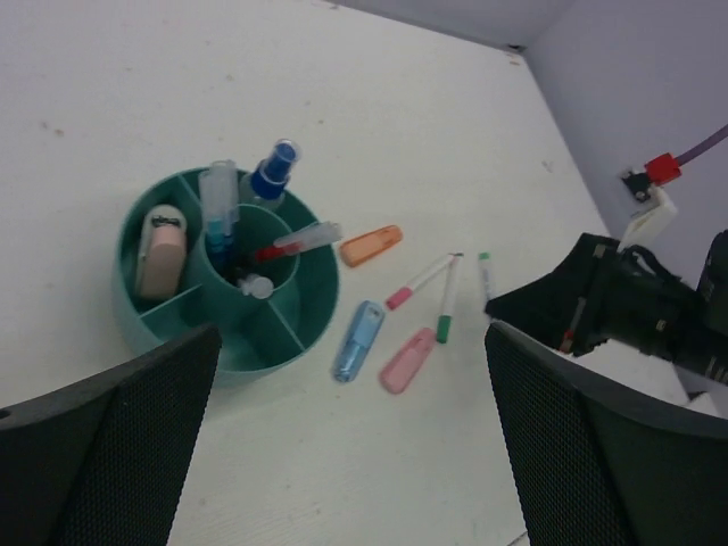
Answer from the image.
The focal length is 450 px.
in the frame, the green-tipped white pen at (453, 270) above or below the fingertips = above
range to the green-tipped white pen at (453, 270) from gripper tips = 40.3 cm
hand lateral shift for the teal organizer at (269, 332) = 6.3 cm to the left
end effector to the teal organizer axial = 9.9 cm
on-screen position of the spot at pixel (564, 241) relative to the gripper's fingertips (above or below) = above
